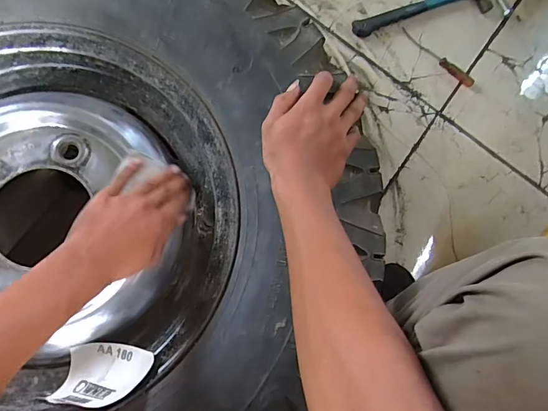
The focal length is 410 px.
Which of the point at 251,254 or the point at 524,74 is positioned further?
the point at 524,74

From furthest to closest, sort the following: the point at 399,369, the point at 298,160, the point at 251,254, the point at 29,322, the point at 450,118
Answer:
the point at 450,118 → the point at 251,254 → the point at 298,160 → the point at 29,322 → the point at 399,369

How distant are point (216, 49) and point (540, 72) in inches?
23.03

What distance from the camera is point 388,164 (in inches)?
27.16

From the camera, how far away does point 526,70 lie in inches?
28.29

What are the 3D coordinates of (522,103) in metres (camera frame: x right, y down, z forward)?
(0.429, -0.176, 0.714)

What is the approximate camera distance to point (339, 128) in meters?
0.437

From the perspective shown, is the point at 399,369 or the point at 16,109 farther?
the point at 16,109

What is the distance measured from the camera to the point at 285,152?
1.370 ft

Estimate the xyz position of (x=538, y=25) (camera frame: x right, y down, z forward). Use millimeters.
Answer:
(470, -321, 735)

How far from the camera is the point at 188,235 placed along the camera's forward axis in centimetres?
51.6

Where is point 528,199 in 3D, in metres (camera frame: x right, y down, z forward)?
(0.434, -0.010, 0.706)

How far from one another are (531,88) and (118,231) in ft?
2.315

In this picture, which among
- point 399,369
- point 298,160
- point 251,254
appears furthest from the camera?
point 251,254

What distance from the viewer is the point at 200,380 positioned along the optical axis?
42.6 centimetres

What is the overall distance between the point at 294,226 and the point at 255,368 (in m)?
0.166

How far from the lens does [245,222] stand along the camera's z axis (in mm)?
468

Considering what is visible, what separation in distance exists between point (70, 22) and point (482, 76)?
0.647 meters

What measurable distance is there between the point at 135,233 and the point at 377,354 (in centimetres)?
26.7

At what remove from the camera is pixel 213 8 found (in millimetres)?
464

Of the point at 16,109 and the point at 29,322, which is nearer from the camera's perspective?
the point at 29,322

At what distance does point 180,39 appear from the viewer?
47.1cm

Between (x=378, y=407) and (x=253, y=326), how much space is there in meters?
0.225
